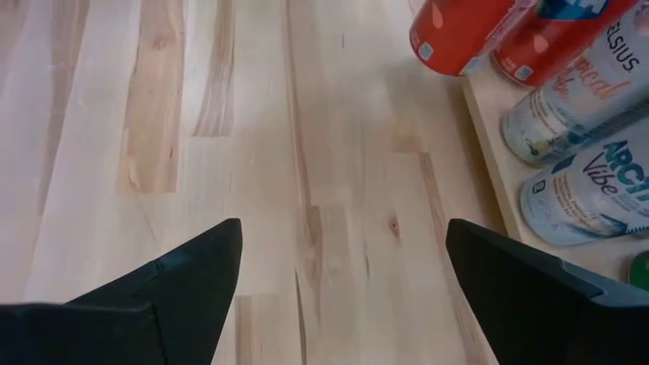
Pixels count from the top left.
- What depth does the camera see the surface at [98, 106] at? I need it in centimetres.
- Close to 26.7 centimeters.
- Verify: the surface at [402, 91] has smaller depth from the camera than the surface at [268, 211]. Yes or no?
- no
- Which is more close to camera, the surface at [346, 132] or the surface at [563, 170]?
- The nearer one is the surface at [563, 170].
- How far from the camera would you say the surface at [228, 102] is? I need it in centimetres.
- Looks like 28.9 centimeters.
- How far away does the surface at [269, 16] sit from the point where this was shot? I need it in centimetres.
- Roughly 33.6 centimeters from the viewpoint.
